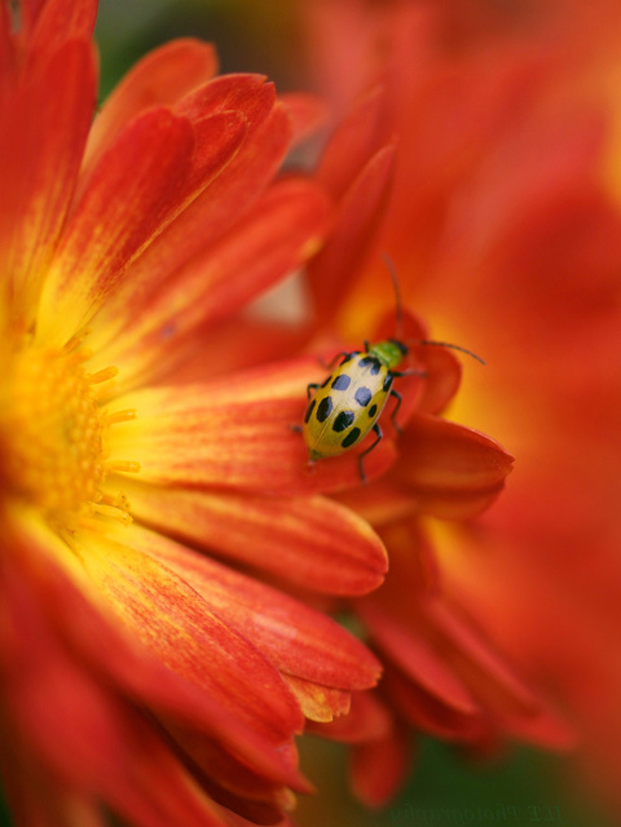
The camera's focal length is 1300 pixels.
Do you know how wide the flower petal at pixel <234, 438> is? ~0.2 in.
